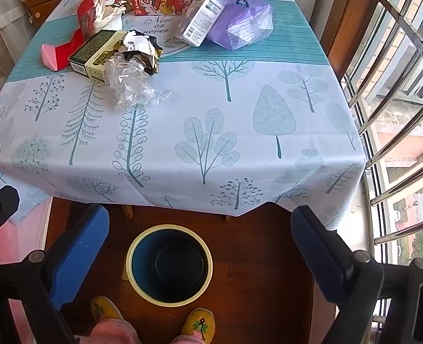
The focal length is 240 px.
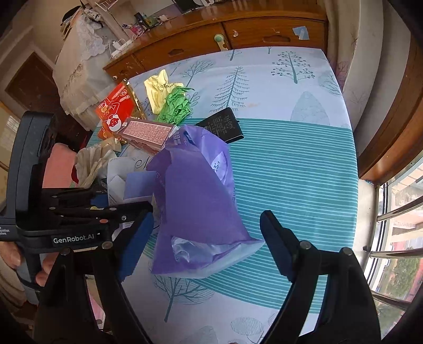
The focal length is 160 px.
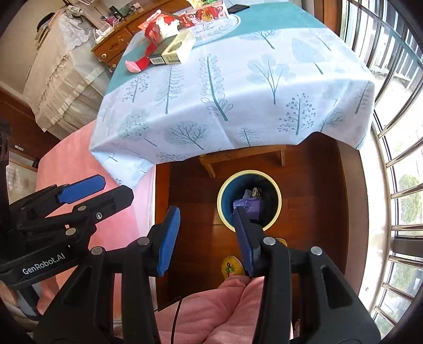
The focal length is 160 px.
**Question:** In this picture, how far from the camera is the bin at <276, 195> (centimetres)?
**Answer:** roughly 55.8 centimetres

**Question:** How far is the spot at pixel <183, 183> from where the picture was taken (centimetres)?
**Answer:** roughly 98.0 centimetres

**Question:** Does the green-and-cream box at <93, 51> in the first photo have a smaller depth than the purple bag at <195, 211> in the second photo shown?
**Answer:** nope

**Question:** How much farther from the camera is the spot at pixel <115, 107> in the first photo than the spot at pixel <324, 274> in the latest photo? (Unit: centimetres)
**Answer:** 26.4 centimetres

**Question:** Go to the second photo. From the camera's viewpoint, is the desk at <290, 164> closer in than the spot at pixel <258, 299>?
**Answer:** nope

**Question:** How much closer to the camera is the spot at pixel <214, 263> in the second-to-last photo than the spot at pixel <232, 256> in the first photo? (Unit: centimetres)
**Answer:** 77.7 centimetres

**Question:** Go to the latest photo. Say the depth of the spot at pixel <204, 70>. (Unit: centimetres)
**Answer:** roughly 26.5 centimetres

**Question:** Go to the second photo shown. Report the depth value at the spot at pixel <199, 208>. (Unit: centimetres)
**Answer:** roughly 10.8 centimetres

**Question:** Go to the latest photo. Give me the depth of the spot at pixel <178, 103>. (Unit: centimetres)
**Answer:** roughly 26.0 centimetres

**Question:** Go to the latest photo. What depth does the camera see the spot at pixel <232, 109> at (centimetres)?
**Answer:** roughly 23.4 centimetres

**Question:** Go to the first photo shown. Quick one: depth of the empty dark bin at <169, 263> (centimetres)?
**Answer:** roughly 84.5 centimetres

